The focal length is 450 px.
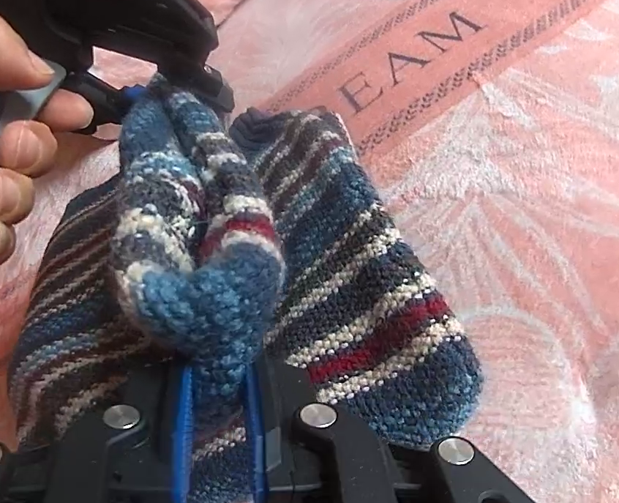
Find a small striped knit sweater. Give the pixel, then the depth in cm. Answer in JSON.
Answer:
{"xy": [371, 302], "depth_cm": 18.6}

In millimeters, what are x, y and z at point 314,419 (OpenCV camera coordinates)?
(2, 31, 80)

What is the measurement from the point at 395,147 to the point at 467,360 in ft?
0.50

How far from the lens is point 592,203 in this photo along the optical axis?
18.7 centimetres

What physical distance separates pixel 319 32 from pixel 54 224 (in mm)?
386

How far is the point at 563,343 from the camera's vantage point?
16.7cm

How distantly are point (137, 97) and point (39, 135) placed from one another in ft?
0.31

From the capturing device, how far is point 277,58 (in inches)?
16.22

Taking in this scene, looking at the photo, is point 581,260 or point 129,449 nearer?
point 129,449

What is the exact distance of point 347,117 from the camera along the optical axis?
0.31 m

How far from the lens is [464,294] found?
0.20m

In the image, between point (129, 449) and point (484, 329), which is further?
point (484, 329)

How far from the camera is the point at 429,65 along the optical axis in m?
0.29

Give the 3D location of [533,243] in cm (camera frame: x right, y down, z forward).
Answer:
(10.8, -0.2, 19.6)

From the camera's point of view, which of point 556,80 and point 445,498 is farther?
point 556,80

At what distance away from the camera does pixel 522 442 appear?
15.5 centimetres

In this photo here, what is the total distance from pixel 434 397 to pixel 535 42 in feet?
0.76

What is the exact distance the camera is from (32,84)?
122 mm
